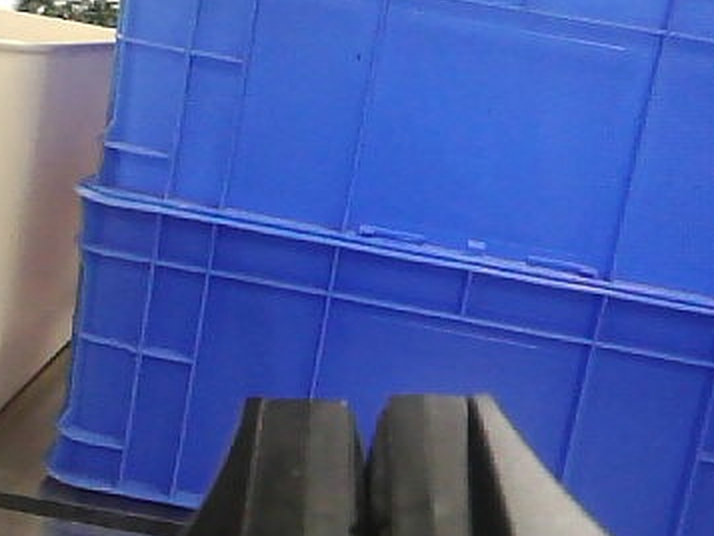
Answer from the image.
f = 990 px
the spot at (x=225, y=175) camera distance: 50.8 cm
distance camera to the spot at (x=323, y=471): 9.7 cm
the spot at (x=261, y=435) depth estimate: 10.3 cm
estimated depth of the spot at (x=549, y=321): 51.4 cm
the spot at (x=485, y=275) z distance from camera: 51.0 cm
